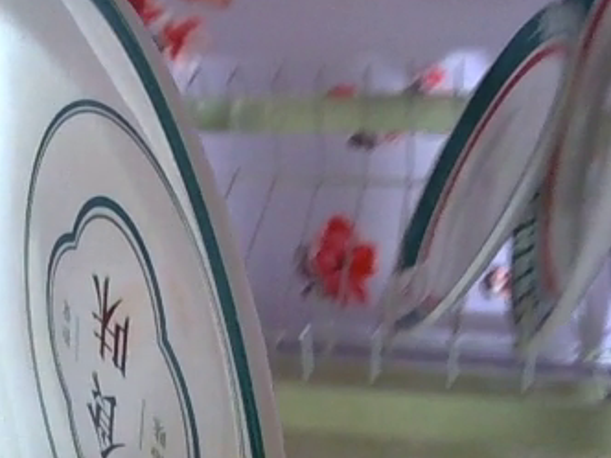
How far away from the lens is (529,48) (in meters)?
0.375

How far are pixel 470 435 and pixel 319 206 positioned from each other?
1.338 feet

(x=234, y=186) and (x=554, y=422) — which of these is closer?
(x=554, y=422)

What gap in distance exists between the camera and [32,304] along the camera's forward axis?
0.181m

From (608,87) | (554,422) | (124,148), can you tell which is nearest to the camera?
(124,148)

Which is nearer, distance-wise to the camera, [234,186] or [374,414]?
[374,414]

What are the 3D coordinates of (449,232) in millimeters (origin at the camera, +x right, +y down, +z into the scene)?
(76, 2, 385)

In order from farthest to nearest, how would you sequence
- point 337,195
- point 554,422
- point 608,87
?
point 337,195, point 554,422, point 608,87

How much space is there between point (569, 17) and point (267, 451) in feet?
0.975

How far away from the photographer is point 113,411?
160mm

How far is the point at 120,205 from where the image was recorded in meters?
0.138

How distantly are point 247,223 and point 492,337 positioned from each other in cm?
27.6

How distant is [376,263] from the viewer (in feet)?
2.369

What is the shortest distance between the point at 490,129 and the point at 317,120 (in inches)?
5.44

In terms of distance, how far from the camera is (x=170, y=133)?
3.45 inches

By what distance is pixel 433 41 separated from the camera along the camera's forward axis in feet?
1.858

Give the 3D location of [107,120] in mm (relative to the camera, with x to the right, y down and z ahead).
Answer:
(-37, -21, 134)

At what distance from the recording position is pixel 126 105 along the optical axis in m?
0.125

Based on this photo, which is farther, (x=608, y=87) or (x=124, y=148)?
(x=608, y=87)

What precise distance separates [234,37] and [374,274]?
0.278 metres

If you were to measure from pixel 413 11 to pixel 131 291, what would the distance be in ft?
1.520

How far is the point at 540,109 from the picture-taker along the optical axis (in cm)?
32.3

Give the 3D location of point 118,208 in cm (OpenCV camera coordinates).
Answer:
(-3.7, -0.4, 13.9)
